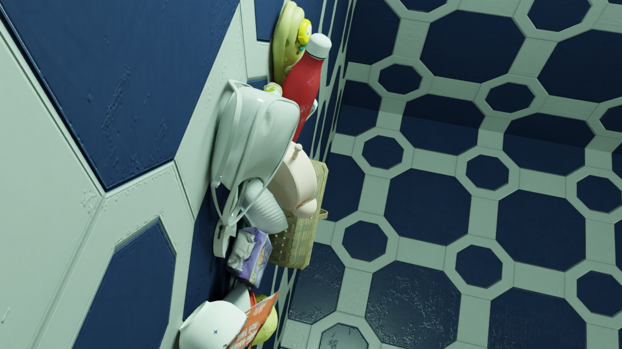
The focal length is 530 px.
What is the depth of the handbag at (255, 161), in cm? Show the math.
Edge pixels: (264, 90), (228, 225)
Actual span across the view ≈ 21.9 cm
Span in pixels = √((264 − 228)² + (225 − 90)²) = 140 px
Distance from the camera = focal length × actual span / span in pixels = 530 × 21.9 / 140 = 82.9 cm
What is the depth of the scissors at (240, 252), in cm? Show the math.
Edge pixels: (247, 231), (236, 278)
Actual span across the view ≈ 9.9 cm
Span in pixels = √((247 − 236)² + (278 − 231)²) = 48 px
Distance from the camera = focal length × actual span / span in pixels = 530 × 9.9 / 48 = 109.3 cm
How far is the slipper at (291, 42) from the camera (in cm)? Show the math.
Edge pixels: (301, 7), (276, 83)
Actual span across the view ≈ 15.8 cm
Span in pixels = √((301 − 276)² + (83 − 7)²) = 80 px
Distance from the camera = focal length × actual span / span in pixels = 530 × 15.8 / 80 = 104.7 cm
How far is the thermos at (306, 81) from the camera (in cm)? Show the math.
Edge pixels: (330, 41), (292, 140)
Actual span across the view ≈ 20.9 cm
Span in pixels = √((330 − 292)² + (140 − 41)²) = 106 px
Distance from the camera = focal length × actual span / span in pixels = 530 × 20.9 / 106 = 104.5 cm
